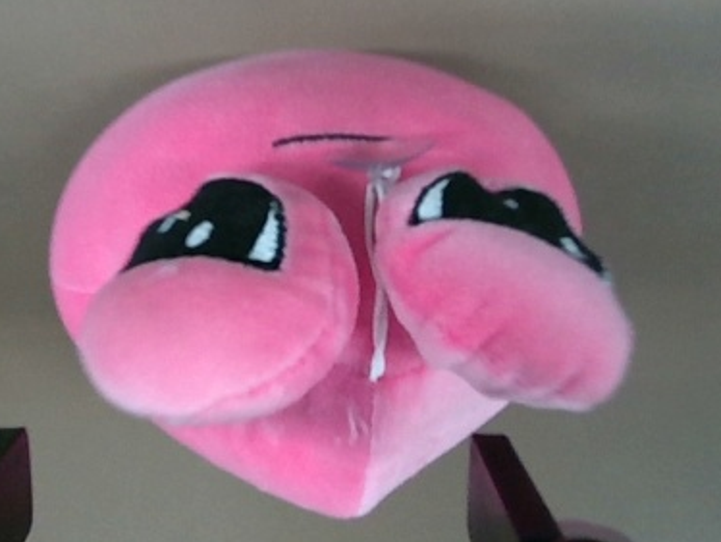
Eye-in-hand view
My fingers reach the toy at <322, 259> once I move 0.5 inches to the right, 1.8 inches up and 0.5 inches back.
